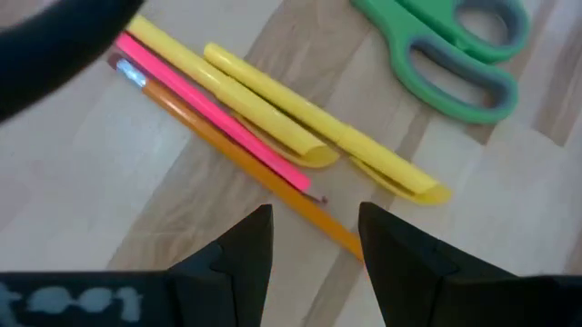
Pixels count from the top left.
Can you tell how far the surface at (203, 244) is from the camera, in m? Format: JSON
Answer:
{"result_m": 0.134}
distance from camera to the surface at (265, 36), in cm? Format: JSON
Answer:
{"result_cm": 14.4}
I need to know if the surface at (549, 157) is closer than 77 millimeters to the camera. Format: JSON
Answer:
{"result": false}
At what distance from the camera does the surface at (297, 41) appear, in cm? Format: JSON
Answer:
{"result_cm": 14.7}
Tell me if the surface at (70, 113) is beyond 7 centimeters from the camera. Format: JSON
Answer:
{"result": true}
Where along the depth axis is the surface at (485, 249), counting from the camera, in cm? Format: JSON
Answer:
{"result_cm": 15.5}
